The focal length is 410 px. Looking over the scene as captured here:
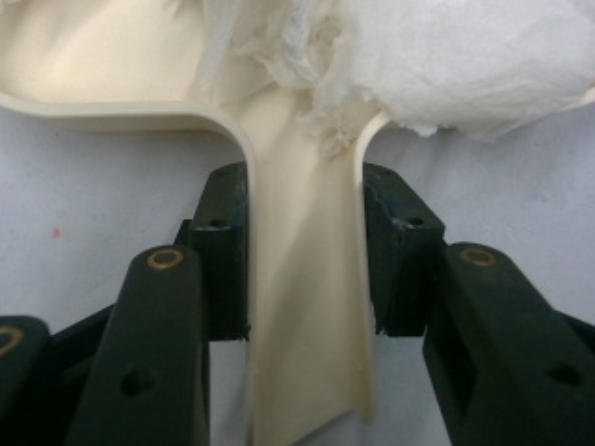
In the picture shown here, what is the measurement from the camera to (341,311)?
0.327ft

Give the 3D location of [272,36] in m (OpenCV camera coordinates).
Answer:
(-0.006, -0.041, 0.088)

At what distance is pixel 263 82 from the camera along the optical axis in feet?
0.322

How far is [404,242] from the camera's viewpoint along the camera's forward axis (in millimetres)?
69

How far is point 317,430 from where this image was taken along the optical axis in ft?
0.312

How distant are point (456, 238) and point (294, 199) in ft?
0.156

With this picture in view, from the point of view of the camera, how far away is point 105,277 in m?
0.107

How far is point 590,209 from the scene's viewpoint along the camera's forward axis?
0.115m

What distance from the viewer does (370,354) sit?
3.56 inches

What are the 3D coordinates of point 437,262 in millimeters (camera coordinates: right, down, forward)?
(23, 7, 68)

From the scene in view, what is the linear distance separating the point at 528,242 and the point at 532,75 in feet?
0.171

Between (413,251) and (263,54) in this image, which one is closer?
(413,251)

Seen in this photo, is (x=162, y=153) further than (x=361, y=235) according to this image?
Yes

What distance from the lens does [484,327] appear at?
0.052 m

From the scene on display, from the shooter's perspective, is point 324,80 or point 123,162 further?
point 123,162

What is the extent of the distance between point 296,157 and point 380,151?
25 millimetres
